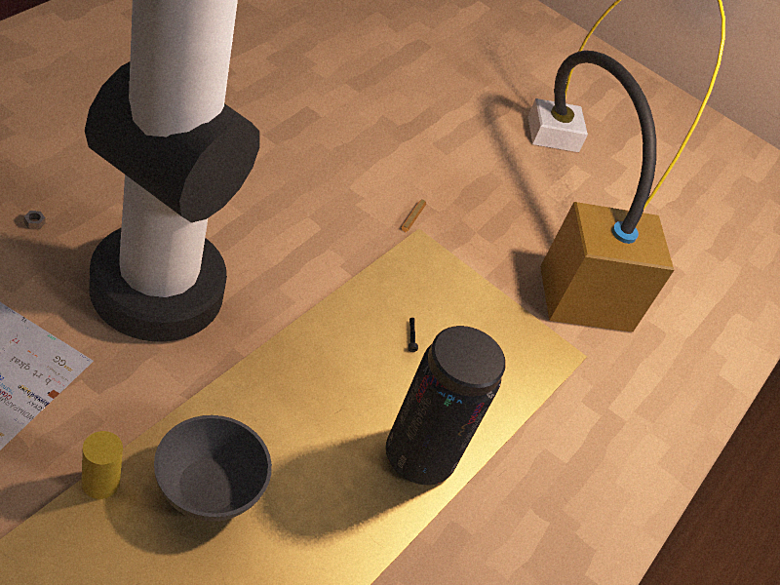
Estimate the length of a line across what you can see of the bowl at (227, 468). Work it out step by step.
Actual span ≈ 8.9 cm
Opposite edges: (154, 468), (271, 468)
Span in pixels = 271 - 154 = 117 px
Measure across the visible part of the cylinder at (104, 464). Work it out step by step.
Actual span ≈ 2.7 cm
Opposite edges: (82, 464), (120, 465)
Span in pixels = √((120 - 82)² + (465 - 464)²) = 38 px
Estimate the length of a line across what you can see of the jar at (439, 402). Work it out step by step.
Actual span ≈ 6.1 cm
Opposite edges: (409, 387), (480, 423)
Span in pixels = √((480 - 409)² + (423 - 387)²) = 80 px
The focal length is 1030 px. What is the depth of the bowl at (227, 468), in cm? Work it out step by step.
Depth = focal length · actual span / span in pixels = 1030 · 8.9 / 117 = 78.4 cm
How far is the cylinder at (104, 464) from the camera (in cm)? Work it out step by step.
Depth = focal length · actual span / span in pixels = 1030 · 2.7 / 38 = 73.2 cm
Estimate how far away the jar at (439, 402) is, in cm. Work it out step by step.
Depth = focal length · actual span / span in pixels = 1030 · 6.1 / 80 = 78.5 cm
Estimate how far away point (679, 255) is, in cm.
114.3
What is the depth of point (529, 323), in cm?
101.8
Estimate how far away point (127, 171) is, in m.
0.78
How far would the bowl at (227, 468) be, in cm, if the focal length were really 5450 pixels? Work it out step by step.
Depth = focal length · actual span / span in pixels = 5450 · 8.9 / 117 = 414.6 cm
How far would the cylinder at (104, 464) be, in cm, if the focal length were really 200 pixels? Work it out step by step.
Depth = focal length · actual span / span in pixels = 200 · 2.7 / 38 = 14.2 cm
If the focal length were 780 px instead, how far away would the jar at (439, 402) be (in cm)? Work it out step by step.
Depth = focal length · actual span / span in pixels = 780 · 6.1 / 80 = 59.5 cm
